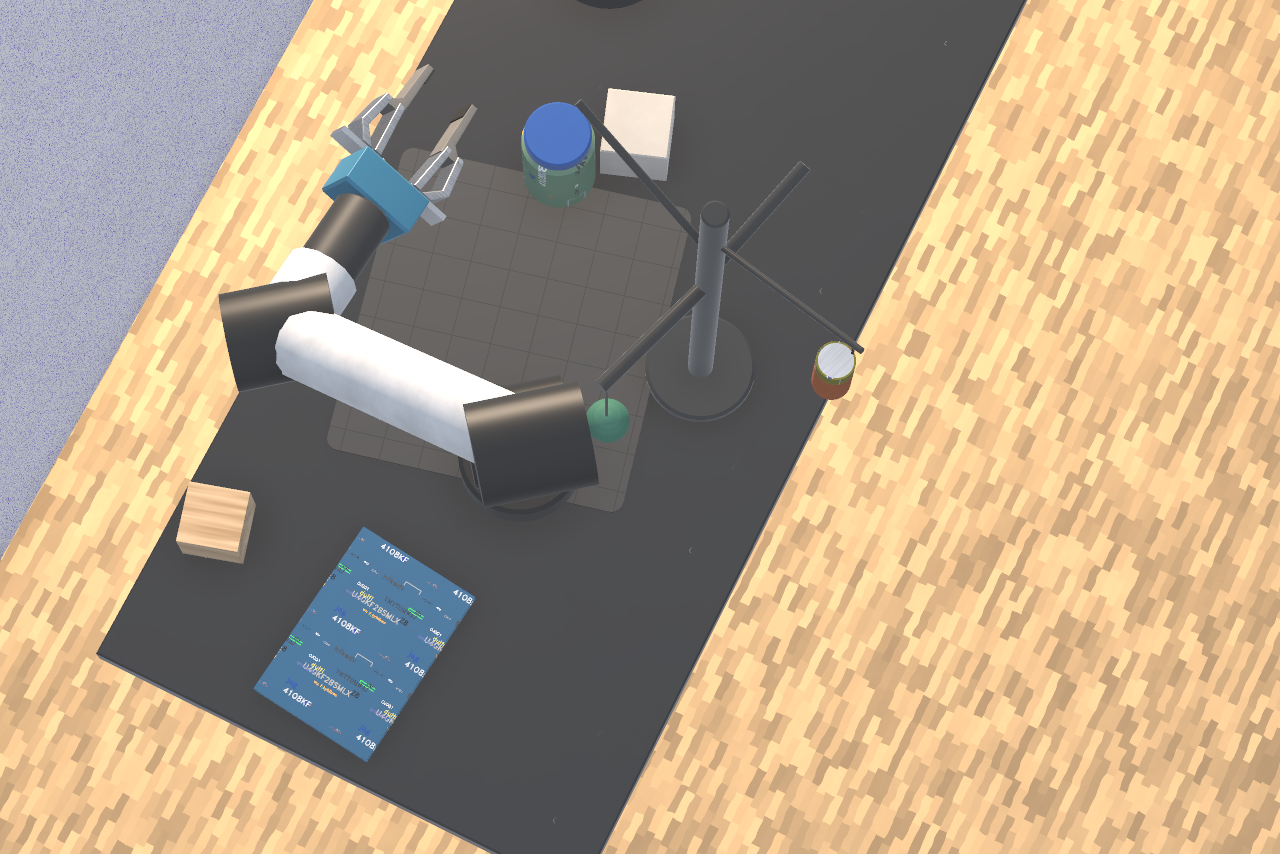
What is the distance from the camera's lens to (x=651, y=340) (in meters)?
2.843

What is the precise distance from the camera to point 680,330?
312.9 cm

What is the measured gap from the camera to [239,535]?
3037 millimetres

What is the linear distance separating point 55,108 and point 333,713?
76.5 centimetres

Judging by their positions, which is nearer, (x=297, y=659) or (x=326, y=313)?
(x=326, y=313)

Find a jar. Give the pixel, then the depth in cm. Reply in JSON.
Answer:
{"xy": [558, 155], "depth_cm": 306.4}

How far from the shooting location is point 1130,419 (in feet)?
13.216

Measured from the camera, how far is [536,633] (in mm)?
3067

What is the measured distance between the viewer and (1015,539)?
13.084 ft

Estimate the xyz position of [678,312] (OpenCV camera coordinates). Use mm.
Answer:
(33, -99, 2850)

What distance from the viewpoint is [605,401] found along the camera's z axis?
2897mm

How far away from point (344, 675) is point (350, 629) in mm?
43

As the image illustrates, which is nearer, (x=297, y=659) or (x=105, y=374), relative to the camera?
(x=297, y=659)

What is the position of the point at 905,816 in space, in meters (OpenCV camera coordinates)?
(0.313, 0.459, 3.900)

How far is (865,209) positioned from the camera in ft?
10.427

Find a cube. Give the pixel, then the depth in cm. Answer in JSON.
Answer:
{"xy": [638, 132], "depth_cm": 312.8}

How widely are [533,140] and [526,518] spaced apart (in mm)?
351

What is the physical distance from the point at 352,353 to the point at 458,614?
0.364m

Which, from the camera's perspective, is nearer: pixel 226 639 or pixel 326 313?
pixel 326 313
